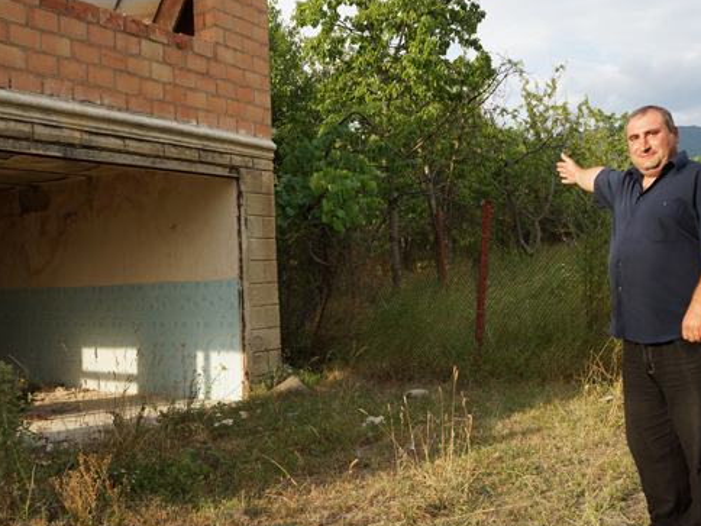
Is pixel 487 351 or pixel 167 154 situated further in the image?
pixel 487 351

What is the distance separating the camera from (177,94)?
244 inches

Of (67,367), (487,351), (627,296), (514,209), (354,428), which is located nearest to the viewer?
(627,296)

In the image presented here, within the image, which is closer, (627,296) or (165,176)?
(627,296)

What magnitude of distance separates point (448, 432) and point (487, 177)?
1007 centimetres

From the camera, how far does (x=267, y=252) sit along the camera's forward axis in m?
7.12

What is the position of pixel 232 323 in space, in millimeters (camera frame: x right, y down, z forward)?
(-1213, 624, 6915)

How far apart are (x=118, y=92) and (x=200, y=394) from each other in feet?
10.7

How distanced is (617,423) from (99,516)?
3.75m

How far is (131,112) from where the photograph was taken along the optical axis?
5.79 m

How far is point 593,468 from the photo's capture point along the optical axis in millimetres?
4185

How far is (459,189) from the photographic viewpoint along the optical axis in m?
13.4

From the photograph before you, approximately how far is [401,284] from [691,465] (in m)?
6.56

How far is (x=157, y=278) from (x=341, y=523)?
15.7ft

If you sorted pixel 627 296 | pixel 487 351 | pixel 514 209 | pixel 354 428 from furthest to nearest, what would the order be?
pixel 514 209 → pixel 487 351 → pixel 354 428 → pixel 627 296

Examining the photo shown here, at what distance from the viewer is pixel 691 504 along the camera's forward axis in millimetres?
2979

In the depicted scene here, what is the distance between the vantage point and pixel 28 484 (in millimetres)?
3767

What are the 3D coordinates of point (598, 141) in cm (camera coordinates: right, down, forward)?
(736, -361, 1973)

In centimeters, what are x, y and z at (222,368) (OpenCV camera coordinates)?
(-132, 109, 693)

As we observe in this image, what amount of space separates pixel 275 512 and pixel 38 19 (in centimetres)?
403

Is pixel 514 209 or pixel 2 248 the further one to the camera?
pixel 514 209

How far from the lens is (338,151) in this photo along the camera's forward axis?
7.87m

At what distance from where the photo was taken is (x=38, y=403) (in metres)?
7.59
